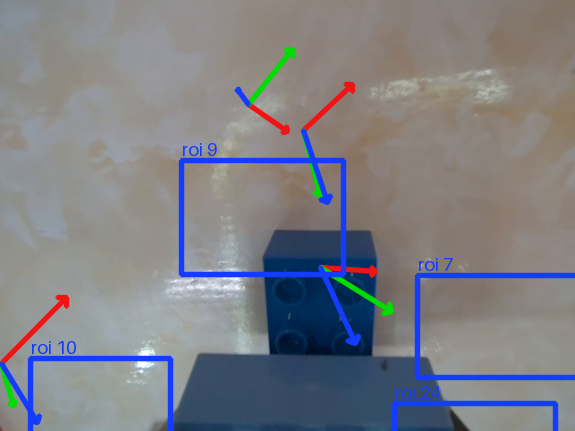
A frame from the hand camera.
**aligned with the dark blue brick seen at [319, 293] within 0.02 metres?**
no

